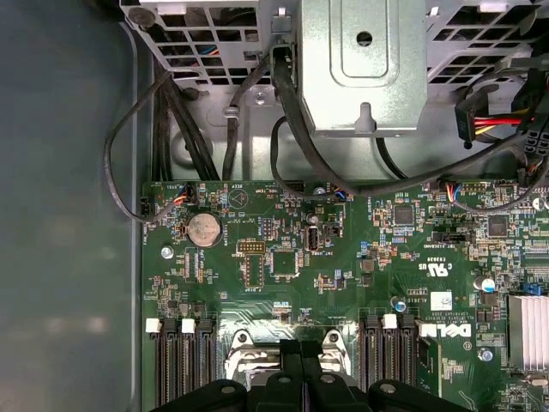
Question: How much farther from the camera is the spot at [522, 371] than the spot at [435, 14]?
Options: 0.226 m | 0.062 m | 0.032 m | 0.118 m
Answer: 0.062 m

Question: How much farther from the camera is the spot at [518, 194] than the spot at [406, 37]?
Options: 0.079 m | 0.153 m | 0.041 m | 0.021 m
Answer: 0.079 m

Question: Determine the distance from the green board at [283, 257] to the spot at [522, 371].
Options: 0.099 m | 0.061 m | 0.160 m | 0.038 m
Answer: 0.160 m

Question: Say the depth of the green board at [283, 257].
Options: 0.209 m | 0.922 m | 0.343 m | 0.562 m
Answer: 0.209 m

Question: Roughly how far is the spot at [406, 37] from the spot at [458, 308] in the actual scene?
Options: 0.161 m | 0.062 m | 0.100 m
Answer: 0.161 m

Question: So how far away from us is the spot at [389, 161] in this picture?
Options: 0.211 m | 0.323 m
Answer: 0.211 m

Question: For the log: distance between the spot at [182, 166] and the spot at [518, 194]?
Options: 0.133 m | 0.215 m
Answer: 0.215 m

